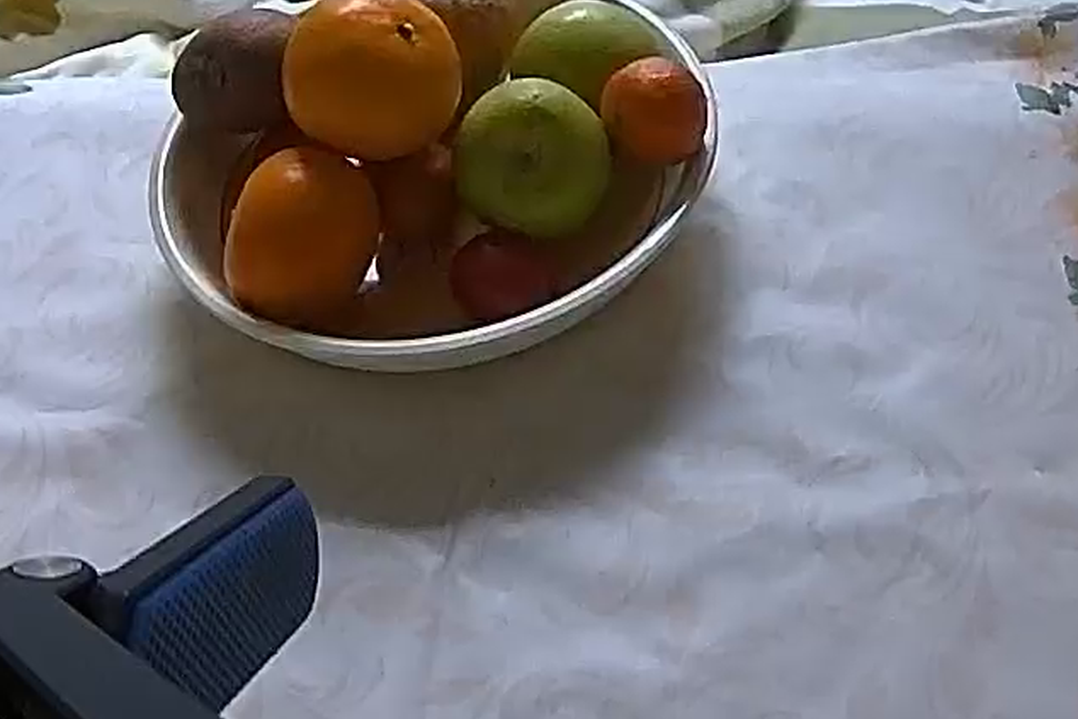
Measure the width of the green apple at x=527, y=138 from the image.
5.1 cm
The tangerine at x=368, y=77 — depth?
37.6 cm
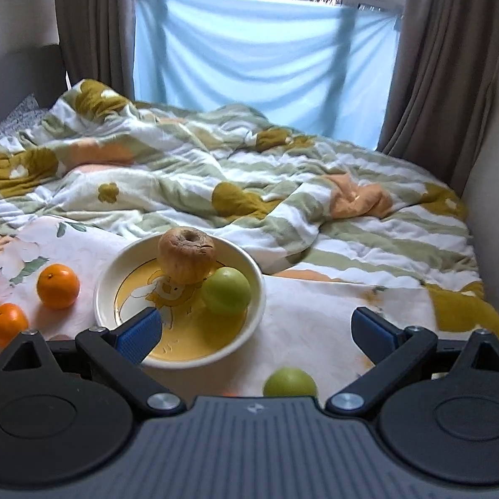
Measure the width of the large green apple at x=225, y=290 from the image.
5.3 cm
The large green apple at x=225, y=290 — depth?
33.1 cm
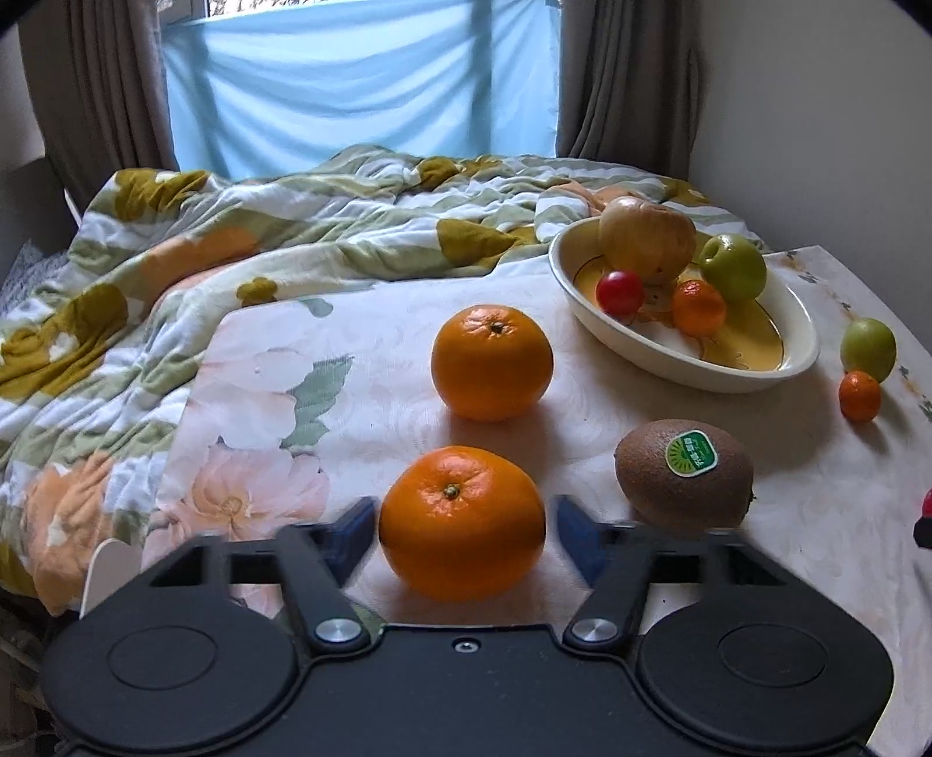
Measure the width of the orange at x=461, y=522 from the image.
5.1 cm
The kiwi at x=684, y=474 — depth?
14.7 cm
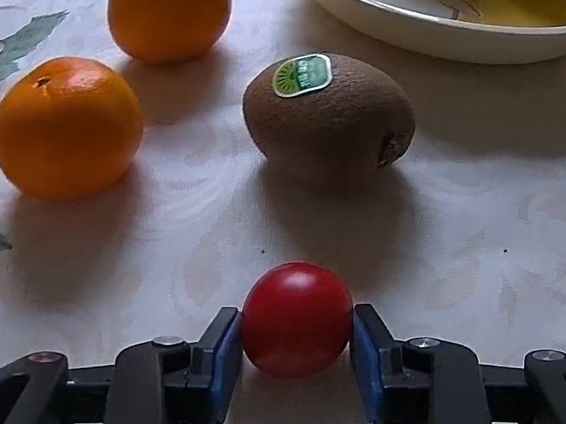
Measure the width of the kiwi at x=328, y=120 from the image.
5.9 cm
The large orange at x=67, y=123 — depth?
18.0 cm
